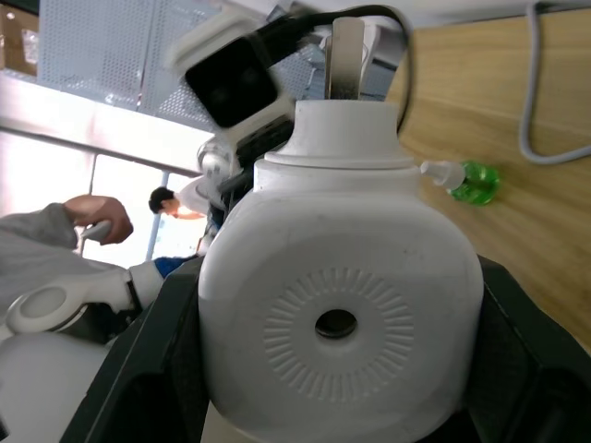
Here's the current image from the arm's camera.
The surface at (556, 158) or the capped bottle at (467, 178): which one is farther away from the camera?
The capped bottle at (467, 178).
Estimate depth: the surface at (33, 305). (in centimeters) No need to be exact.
Around 32 centimeters.
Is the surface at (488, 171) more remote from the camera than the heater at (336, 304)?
Yes.
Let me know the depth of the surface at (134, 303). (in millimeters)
Around 350 millimeters.
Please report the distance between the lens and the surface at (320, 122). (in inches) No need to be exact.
Around 3 inches.
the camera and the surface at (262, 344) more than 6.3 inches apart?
No.
